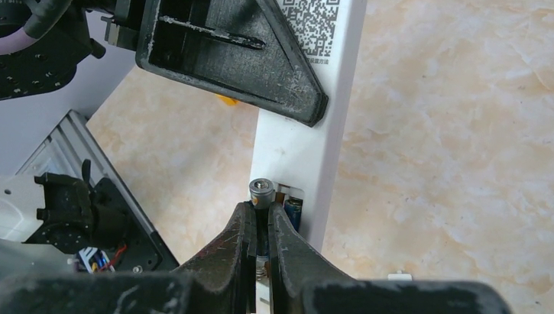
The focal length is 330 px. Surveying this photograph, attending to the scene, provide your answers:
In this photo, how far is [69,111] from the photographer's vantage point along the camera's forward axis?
0.666m

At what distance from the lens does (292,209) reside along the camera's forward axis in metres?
0.144

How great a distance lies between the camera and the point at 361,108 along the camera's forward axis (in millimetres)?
428

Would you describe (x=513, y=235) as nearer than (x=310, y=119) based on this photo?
No

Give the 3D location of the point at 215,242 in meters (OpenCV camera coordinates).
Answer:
(-0.018, 0.025, 0.097)

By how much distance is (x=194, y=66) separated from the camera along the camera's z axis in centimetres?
15.3

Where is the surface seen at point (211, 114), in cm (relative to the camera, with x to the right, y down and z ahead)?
(-10.4, -6.7, 52.1)

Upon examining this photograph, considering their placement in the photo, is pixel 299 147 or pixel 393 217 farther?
pixel 393 217

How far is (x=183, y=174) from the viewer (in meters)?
0.504

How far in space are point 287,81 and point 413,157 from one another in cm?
29.7

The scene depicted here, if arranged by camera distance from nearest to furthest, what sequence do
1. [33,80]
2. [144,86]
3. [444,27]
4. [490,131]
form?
[33,80]
[490,131]
[444,27]
[144,86]

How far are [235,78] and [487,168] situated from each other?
0.323m

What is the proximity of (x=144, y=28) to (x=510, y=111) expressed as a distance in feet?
1.247

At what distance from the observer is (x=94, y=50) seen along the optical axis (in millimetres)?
225

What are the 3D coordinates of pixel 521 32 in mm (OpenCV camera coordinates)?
(281, -143, 384)

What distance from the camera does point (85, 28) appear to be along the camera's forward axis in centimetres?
21.7

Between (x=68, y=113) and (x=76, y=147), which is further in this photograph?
(x=68, y=113)

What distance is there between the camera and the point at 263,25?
134 millimetres

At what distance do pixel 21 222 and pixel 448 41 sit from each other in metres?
0.544

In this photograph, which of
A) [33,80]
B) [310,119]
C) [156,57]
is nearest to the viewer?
[310,119]

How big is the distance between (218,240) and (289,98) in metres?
0.062

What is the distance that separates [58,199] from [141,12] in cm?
33.9

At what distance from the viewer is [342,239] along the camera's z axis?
0.384 m
